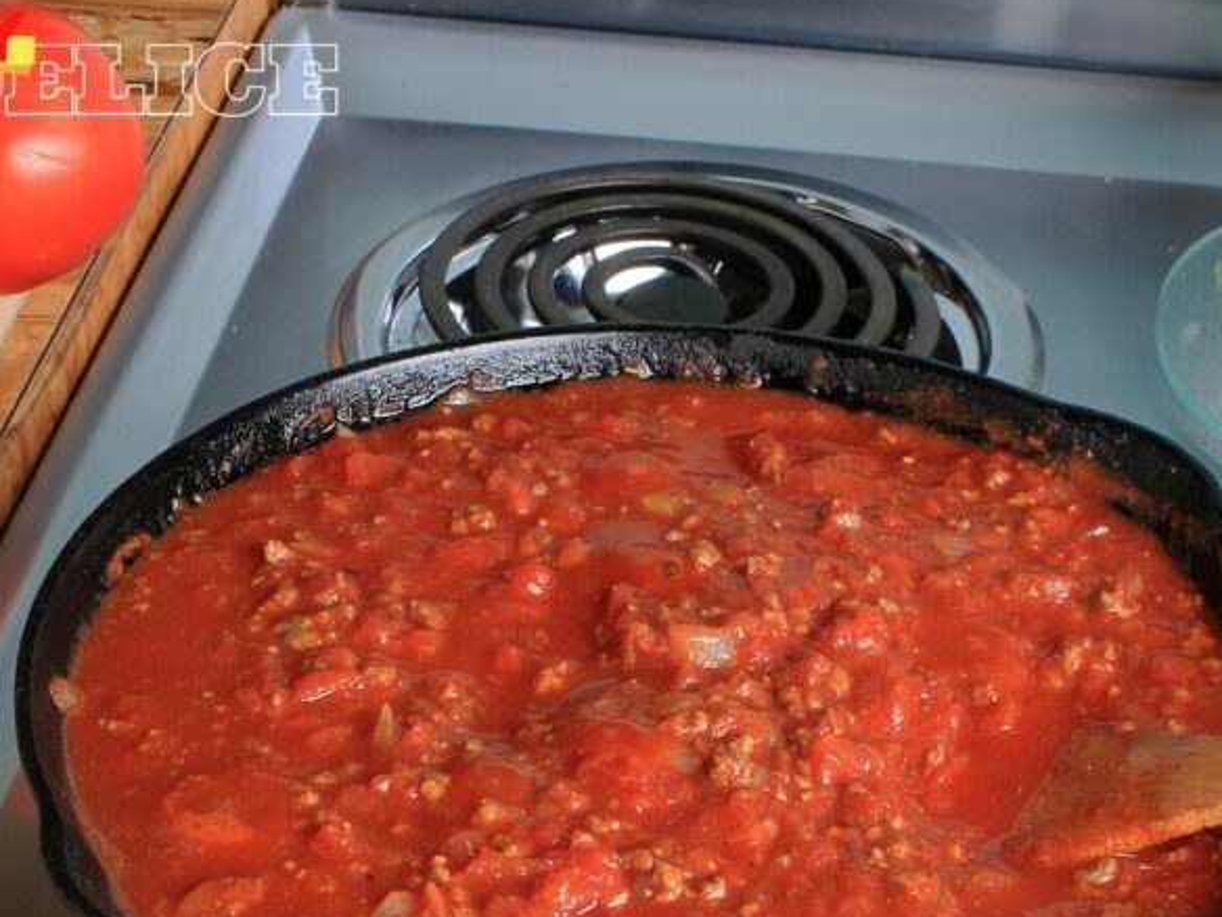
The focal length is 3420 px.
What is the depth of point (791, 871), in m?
0.759
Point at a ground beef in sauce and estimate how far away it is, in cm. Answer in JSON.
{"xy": [653, 731], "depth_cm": 78.3}
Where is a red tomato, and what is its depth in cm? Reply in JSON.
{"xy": [7, 162], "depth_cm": 89.5}
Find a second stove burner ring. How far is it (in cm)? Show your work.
Pixel: (681, 262)
Edges: (430, 245), (928, 283)
Span in pixels = sqrt((928 - 430)^2 + (283 - 245)^2) = 499 px
True span: about 14.9 cm
Depth = focal length * true span / span in pixels = 3420 * 14.9 / 499 = 102.1 cm
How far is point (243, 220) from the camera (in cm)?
103.9
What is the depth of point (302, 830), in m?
0.766
